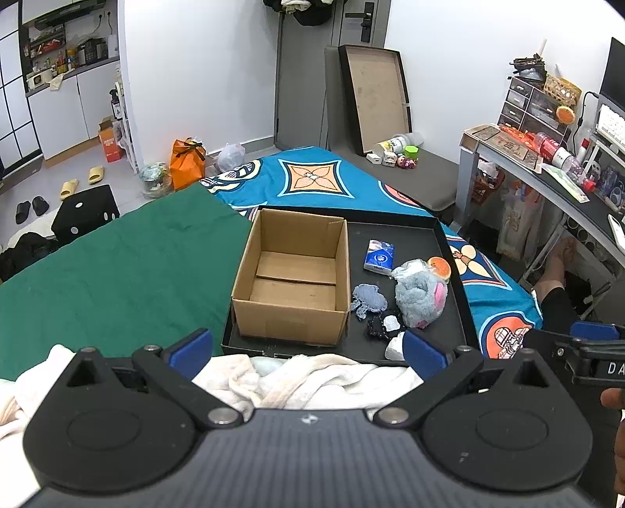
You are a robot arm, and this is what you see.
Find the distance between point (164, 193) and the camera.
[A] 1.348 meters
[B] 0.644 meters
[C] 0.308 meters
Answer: [A] 1.348 meters
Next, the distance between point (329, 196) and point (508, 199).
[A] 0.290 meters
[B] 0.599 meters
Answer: [B] 0.599 meters
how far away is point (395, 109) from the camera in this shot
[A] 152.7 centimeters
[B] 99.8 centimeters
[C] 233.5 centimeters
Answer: [B] 99.8 centimeters
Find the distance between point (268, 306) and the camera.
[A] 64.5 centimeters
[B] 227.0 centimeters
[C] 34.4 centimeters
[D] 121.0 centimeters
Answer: [C] 34.4 centimeters
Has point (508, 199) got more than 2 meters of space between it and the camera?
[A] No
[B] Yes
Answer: [A] No
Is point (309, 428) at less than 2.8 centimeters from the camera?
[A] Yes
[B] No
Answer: [B] No
